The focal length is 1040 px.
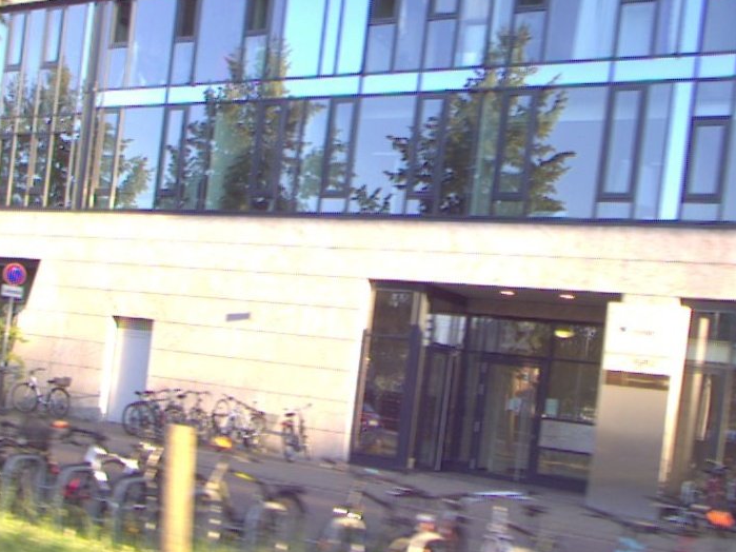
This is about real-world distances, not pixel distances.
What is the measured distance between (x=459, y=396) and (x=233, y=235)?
235 inches

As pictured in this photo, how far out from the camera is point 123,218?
80.5 feet

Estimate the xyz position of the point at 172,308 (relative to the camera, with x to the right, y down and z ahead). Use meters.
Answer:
(-4.44, 0.70, 23.46)

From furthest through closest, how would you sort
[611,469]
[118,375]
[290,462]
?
1. [118,375]
2. [290,462]
3. [611,469]

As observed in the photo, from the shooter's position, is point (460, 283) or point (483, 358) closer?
point (460, 283)

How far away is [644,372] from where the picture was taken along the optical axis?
17.4 meters

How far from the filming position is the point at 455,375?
875 inches

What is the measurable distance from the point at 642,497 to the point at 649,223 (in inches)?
184

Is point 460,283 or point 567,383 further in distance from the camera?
point 567,383

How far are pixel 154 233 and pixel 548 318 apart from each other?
913 centimetres

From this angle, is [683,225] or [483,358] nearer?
[683,225]

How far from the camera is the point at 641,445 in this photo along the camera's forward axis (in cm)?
1722

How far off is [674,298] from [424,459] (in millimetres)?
7567

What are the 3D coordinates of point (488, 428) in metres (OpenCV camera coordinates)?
(2.75, 3.37, 23.81)

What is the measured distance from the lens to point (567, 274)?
751 inches

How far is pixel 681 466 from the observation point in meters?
18.2

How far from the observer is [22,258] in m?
26.1

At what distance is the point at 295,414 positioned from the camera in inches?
844

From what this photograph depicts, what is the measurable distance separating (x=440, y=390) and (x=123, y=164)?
1049 centimetres

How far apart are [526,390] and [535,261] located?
690 centimetres

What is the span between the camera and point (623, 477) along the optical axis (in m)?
17.3

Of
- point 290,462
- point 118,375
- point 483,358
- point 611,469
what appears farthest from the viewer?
point 118,375

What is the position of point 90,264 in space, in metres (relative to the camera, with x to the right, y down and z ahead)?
(-6.67, -0.23, 24.88)
